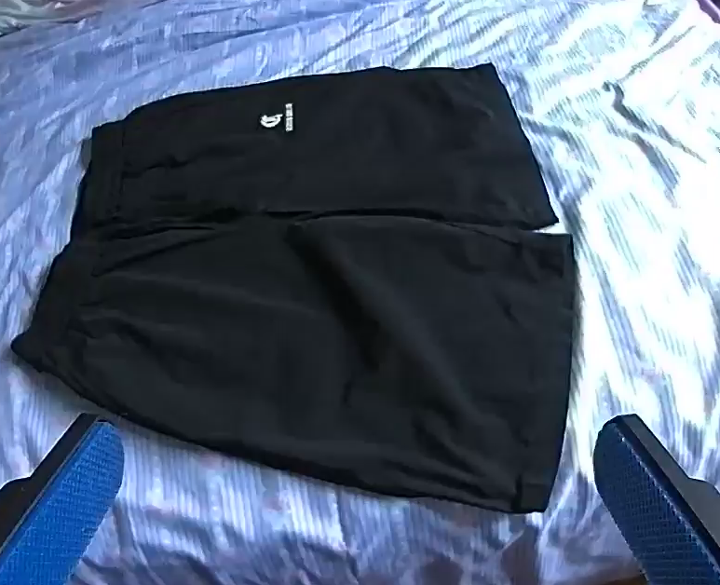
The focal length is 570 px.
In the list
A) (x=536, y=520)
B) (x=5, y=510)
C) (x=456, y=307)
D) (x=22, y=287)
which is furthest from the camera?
(x=22, y=287)

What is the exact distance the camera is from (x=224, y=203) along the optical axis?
1.922ft

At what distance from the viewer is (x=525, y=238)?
543 millimetres

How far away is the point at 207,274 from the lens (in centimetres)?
54.6

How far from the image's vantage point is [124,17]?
32.14 inches

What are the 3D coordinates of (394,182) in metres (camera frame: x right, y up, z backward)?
(0.037, 0.116, -0.598)

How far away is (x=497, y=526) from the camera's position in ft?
1.520

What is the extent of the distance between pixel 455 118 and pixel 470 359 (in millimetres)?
299

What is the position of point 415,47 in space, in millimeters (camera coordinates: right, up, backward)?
(77, 332, -730)

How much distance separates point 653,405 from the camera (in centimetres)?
47.0

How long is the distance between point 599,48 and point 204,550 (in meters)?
0.778

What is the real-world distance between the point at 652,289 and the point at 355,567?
15.12 inches

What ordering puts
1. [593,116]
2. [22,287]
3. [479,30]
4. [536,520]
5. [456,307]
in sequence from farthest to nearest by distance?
[479,30] → [593,116] → [22,287] → [456,307] → [536,520]

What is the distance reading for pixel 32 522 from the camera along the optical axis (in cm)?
8.2

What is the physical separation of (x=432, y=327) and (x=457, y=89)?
32.2 centimetres

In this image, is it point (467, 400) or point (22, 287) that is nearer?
point (467, 400)

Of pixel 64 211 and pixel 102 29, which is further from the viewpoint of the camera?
pixel 102 29

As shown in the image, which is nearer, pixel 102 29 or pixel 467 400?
pixel 467 400

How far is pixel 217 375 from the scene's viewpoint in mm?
500

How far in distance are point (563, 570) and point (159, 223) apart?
1.840 ft

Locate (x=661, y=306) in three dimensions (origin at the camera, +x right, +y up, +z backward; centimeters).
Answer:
(29.2, -1.9, -50.2)

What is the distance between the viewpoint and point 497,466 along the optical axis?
45.4 centimetres

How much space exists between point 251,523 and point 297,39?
24.72 inches
